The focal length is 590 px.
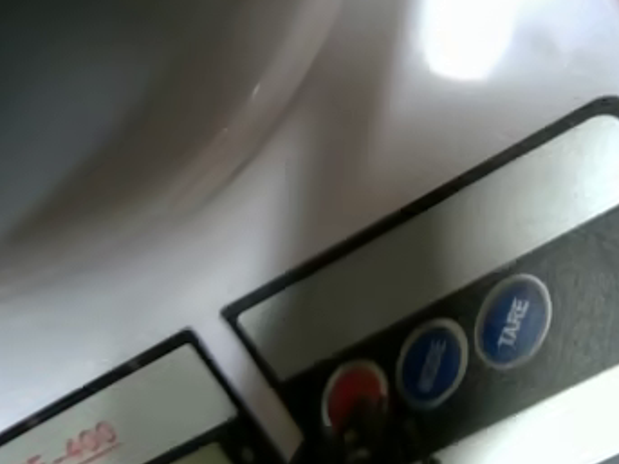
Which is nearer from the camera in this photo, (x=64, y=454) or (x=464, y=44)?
(x=464, y=44)

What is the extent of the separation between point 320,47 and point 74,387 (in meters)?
0.068

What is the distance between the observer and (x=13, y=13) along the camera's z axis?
10.6cm

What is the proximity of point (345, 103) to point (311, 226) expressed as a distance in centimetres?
1.9

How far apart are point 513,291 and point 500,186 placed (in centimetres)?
1.6

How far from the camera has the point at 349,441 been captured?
0.283ft

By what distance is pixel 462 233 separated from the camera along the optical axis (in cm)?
8.5

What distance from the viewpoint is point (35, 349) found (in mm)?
99

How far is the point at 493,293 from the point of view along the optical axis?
3.43 inches

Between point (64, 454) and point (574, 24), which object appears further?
point (64, 454)

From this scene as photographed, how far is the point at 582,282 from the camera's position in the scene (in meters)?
0.085

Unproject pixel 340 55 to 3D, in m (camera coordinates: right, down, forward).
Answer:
(0.005, -0.025, 0.085)

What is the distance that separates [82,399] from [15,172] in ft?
0.133

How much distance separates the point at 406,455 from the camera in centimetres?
9.5

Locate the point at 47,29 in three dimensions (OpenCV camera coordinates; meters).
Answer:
(-0.045, -0.035, 0.105)

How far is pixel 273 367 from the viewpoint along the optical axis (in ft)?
0.309

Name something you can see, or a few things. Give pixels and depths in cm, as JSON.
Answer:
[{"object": "scale", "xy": [558, 35], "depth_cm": 7.8}, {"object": "red button", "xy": [356, 390], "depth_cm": 9.4}]
